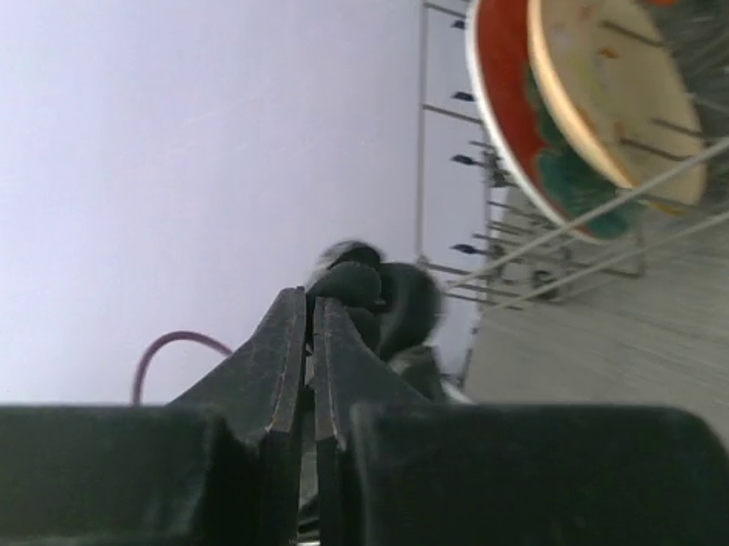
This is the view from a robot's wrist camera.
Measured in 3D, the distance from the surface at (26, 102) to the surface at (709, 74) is 65.3cm.
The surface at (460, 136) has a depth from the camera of 79.0cm.
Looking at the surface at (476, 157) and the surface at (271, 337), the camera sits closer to the surface at (271, 337).
